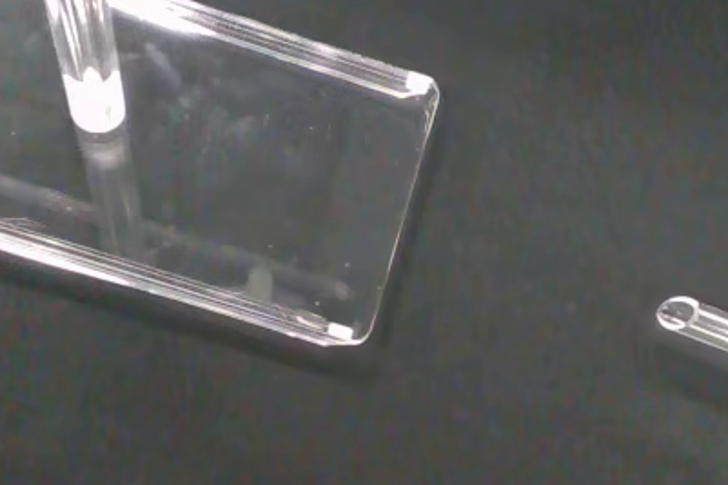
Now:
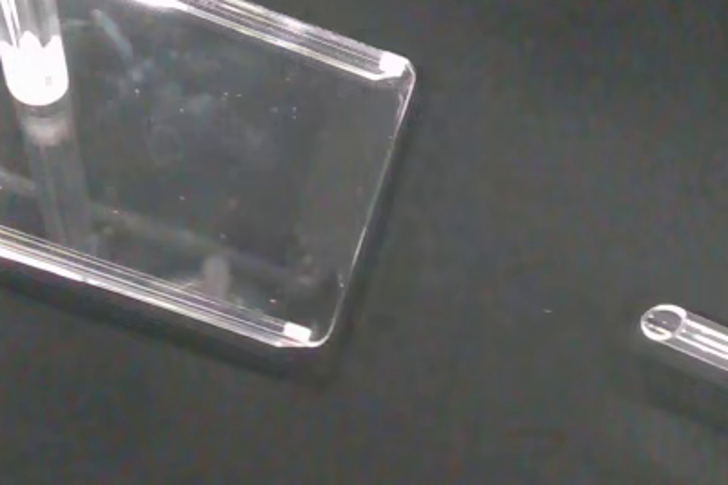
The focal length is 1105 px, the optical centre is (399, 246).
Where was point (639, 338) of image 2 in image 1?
[656, 328]
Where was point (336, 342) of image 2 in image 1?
[377, 339]
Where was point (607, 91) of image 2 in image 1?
[618, 101]
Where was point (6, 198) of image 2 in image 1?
[70, 219]
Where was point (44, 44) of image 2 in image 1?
[105, 77]
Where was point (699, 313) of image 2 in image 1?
[711, 303]
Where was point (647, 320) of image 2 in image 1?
[662, 311]
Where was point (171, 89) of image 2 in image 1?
[217, 114]
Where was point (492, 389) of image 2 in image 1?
[521, 379]
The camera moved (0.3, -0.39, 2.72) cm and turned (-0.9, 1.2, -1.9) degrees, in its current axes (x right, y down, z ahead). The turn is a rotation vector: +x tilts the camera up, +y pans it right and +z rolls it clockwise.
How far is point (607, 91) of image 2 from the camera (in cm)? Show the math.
In image 1: (618, 101)
Lens distortion: small
Without the rotation = (618, 101) rotated by (0.9, -1.2, 1.9) degrees = (599, 91)
Parallax in x = 599 − 607 = -8 px, too small to triangulate
Depth ≈ 35.4 cm
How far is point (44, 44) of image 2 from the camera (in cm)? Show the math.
In image 1: (105, 77)
Lens distortion: small
Without the rotation = (105, 77) rotated by (0.9, -1.2, 1.9) degrees = (85, 48)
Parallax in x = 85 − 44 = 41 px
Pixels from centre = 85 − 399 = -314 px
Depth = (focal length × move right − pixels from centre × move ahead) / parallax = (1105 × 0.3 − (-314) × 2.72) / 41 = (331.5 − (-854.08)) / 41 = 1185.58 / 41 = 28.9 cm
